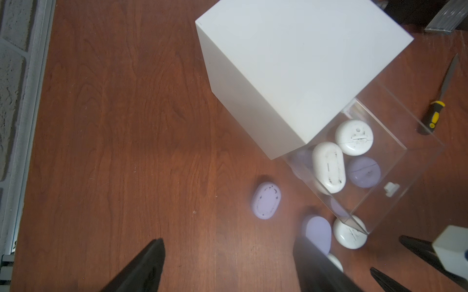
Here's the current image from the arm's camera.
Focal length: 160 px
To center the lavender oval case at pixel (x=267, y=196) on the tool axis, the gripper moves 2 in right and 4 in down.
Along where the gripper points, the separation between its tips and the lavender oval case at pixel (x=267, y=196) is 6 in.
